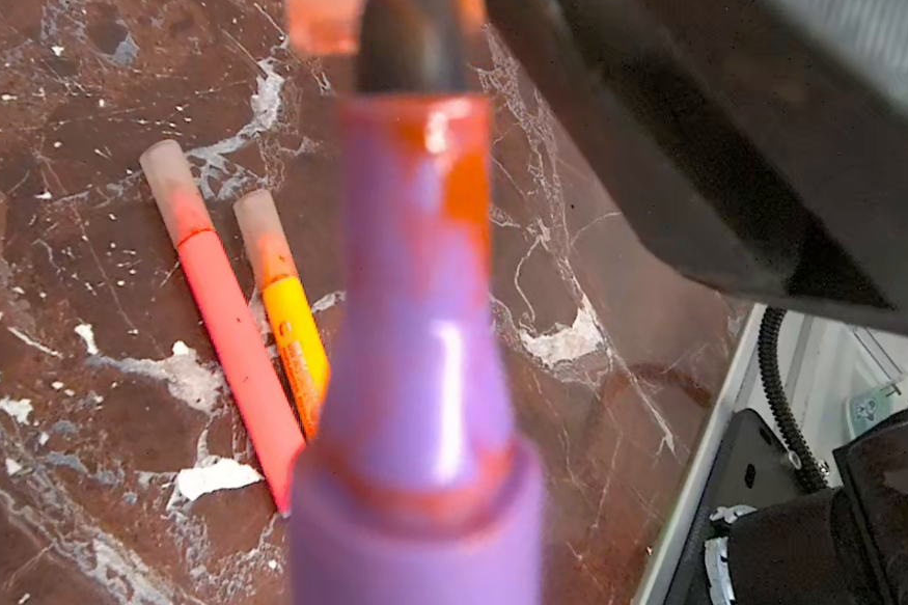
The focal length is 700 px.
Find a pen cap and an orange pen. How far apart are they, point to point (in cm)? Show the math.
Pen cap: pixel (163, 163), depth: about 25.5 cm
Orange pen: pixel (204, 263), depth: about 24.6 cm
Gap in the image plane: about 3.8 cm
Depth gap = 25.5 - 24.6 = 0.9 cm
Total distance = sqrt(gap in the image plane^2 + depth gap^2) = sqrt(3.8^2 + 0.9^2) = 3.9 cm
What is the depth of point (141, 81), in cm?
28.1
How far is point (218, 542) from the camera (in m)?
0.215
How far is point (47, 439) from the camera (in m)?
0.202
